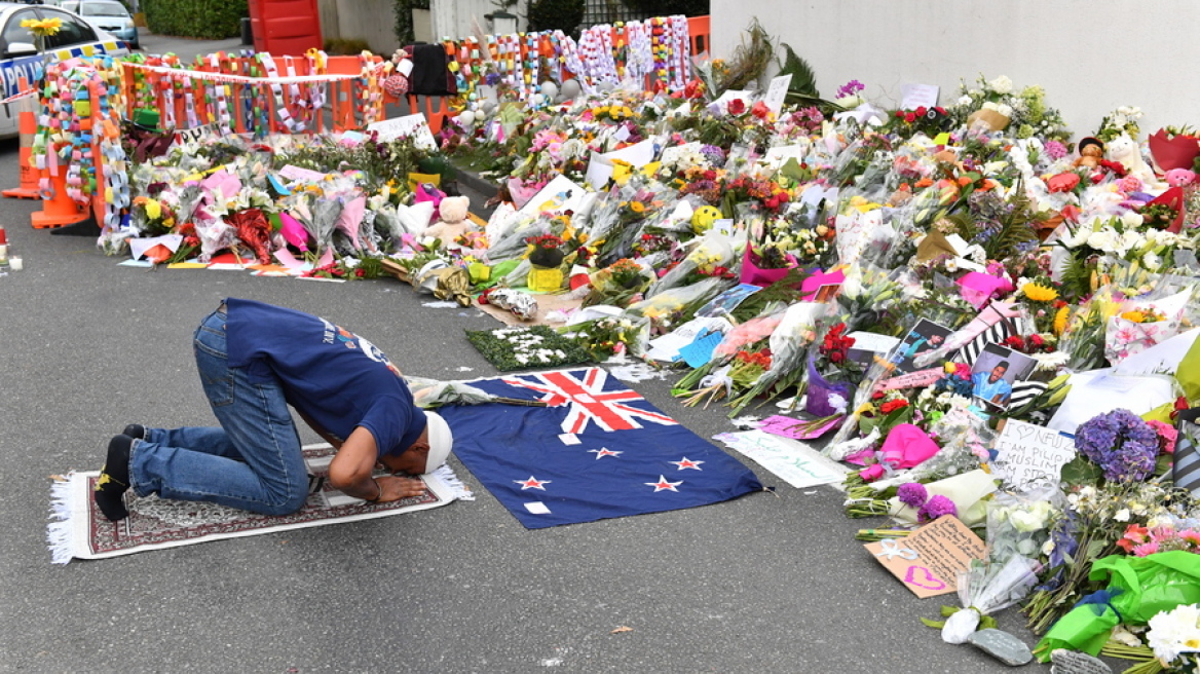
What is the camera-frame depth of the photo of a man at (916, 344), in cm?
556.6
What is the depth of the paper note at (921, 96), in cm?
980.5
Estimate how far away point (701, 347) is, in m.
6.461
